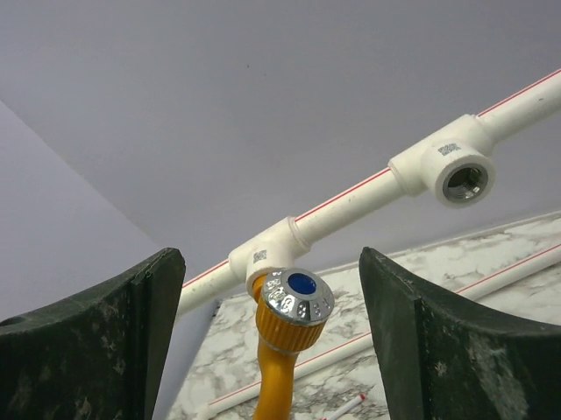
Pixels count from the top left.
Relative to the gripper, the mustard-orange faucet at x=294, y=301 is on the right.
